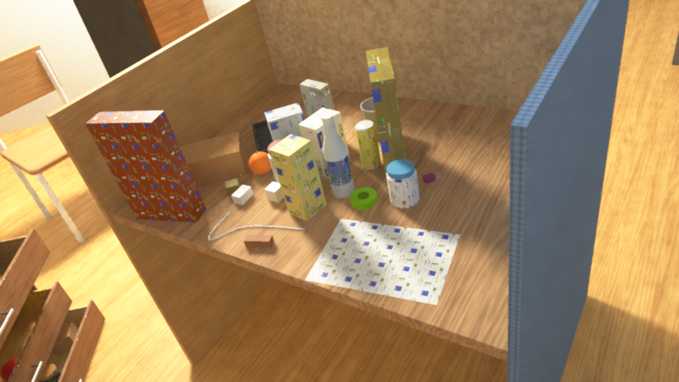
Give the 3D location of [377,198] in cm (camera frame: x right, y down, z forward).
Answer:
(9.5, 2.0, 134.6)

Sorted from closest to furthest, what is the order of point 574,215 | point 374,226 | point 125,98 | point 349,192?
point 574,215, point 374,226, point 349,192, point 125,98

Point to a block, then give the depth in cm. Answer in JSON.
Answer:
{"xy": [259, 241], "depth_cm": 127.6}

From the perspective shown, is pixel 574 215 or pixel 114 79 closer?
pixel 574 215

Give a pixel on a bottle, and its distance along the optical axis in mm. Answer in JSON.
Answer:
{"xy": [336, 159], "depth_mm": 1316}

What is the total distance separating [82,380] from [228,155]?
106.4 centimetres

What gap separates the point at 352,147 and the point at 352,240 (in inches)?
16.15

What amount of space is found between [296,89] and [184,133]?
1.554ft

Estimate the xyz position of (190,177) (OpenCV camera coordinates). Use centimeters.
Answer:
(-39.0, -3.5, 138.5)

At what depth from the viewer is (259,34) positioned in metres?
1.905

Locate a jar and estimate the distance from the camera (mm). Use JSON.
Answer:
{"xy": [402, 183], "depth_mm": 1255}

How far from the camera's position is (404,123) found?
1633 millimetres

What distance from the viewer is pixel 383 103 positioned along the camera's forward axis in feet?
4.107

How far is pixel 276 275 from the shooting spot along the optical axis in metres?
1.222

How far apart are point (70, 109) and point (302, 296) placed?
1.131 meters

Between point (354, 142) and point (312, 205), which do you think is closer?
point (312, 205)

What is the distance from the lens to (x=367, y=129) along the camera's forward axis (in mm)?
1383

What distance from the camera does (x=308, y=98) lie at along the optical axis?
1.562 m

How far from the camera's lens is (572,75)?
82.8 centimetres

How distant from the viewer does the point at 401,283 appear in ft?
3.655
